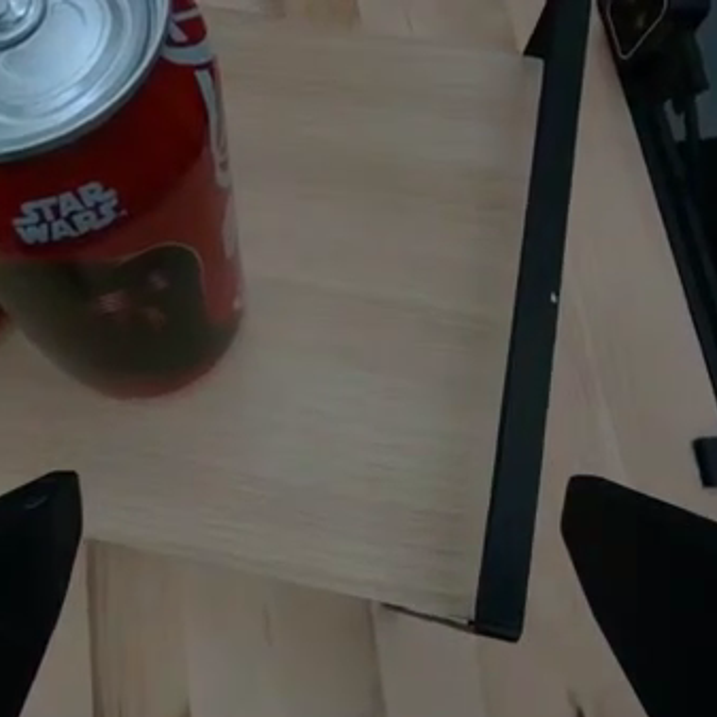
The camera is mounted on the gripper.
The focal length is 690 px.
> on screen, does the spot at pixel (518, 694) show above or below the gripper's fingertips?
The spot at pixel (518, 694) appears below the gripper's fingertips in the photo.
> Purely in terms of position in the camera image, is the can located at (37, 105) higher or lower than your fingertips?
The can located at (37, 105) is higher in the camera image.
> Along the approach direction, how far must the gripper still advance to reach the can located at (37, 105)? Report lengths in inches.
Roughly 0.5 inches.
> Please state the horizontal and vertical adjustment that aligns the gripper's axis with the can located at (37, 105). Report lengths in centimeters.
Shift 4.4 centimeters to the left and 6.0 centimeters up.
